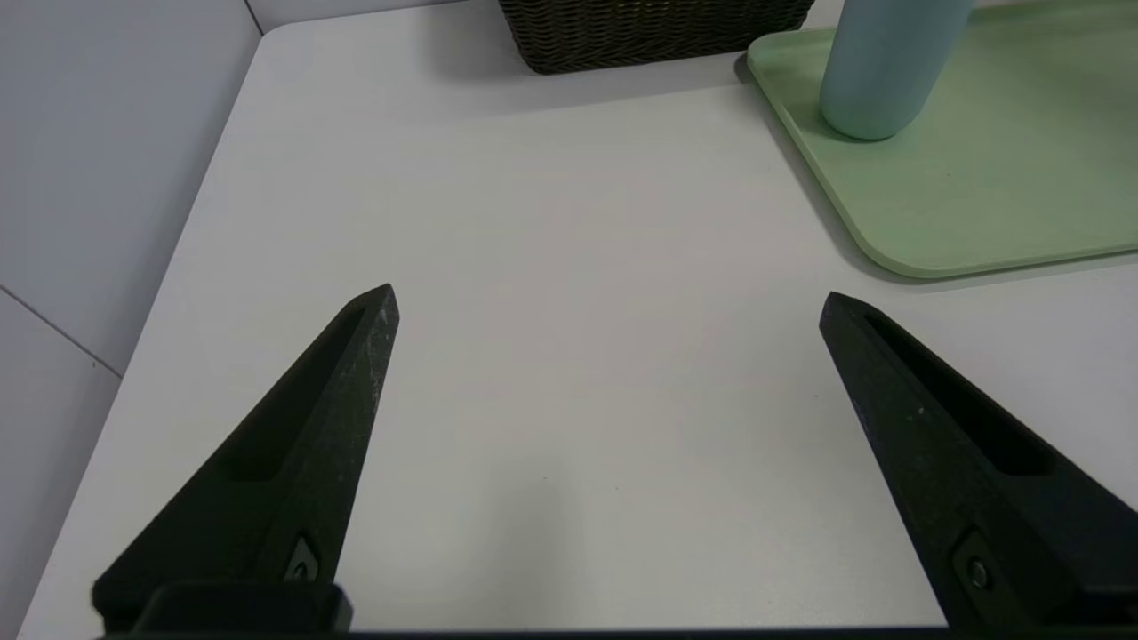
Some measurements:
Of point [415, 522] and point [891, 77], point [891, 77] is higher.
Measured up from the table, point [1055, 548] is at 182 millimeters.
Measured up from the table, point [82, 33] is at 109 millimeters.
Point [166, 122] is 37 millimeters above the table.
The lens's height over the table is 255 millimeters.
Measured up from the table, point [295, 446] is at 183 millimeters.
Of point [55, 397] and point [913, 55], point [913, 55] is higher.
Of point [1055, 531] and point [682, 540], point [682, 540] is lower.
